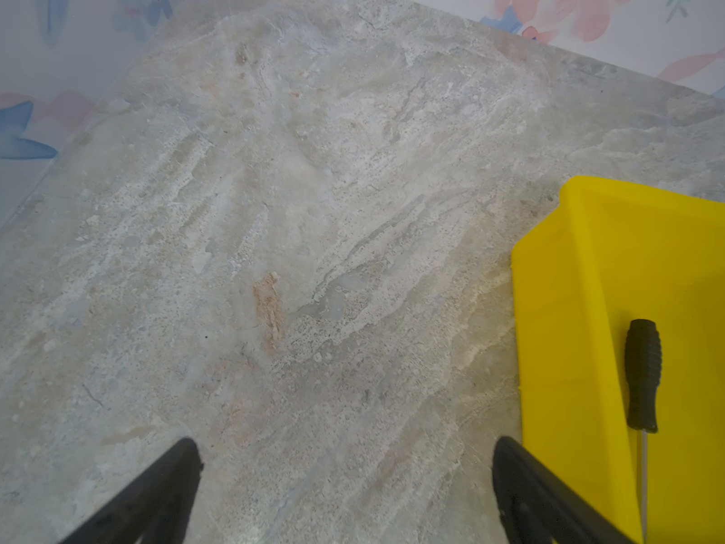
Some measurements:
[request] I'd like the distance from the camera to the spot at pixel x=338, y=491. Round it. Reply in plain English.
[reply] Roughly 18 cm.
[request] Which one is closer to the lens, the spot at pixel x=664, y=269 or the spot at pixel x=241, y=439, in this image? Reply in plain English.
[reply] The spot at pixel x=241, y=439 is closer.
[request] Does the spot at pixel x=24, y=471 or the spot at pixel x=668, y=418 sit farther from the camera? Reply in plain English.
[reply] My answer is the spot at pixel x=668, y=418.
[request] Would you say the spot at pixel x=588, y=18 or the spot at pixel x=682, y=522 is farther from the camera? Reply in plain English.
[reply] The spot at pixel x=588, y=18 is further away.
